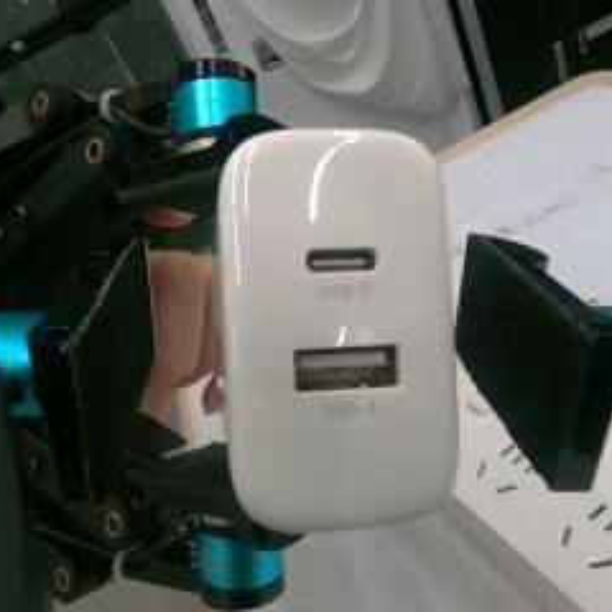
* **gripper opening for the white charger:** 3 centimeters.
